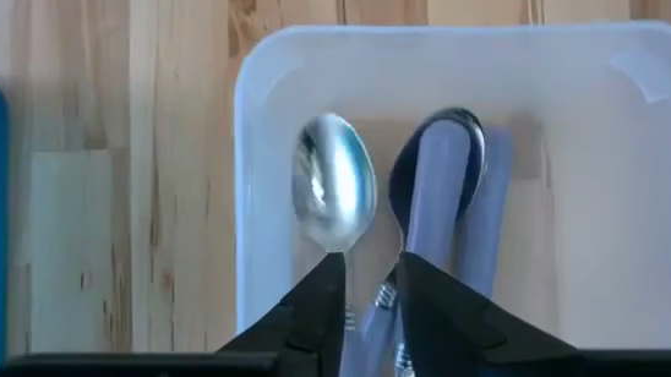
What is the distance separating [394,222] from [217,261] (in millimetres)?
76

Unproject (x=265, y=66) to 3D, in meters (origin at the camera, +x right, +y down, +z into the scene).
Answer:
(-0.030, -0.052, 0.171)

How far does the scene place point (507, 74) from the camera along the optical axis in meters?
0.17

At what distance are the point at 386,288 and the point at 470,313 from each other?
0.290 ft

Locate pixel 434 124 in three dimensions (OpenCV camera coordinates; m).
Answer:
(0.034, -0.022, 0.138)

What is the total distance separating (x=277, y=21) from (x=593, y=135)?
142 mm

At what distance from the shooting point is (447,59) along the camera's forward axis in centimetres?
16.9

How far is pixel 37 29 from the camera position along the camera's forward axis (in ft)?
0.58

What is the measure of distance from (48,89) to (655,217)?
0.869 feet

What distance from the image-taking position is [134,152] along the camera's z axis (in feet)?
0.56

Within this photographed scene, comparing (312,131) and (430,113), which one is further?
(430,113)

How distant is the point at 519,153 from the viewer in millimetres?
166

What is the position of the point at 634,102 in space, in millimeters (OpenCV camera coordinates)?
(127, -36, 166)

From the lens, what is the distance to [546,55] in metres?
0.17

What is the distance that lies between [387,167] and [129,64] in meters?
0.12

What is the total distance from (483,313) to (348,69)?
127 millimetres

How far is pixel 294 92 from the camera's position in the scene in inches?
6.66

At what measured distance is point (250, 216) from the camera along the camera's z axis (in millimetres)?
166

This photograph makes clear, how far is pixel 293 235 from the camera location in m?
0.16

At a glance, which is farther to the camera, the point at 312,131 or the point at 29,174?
the point at 29,174

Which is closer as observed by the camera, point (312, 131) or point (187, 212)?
point (312, 131)
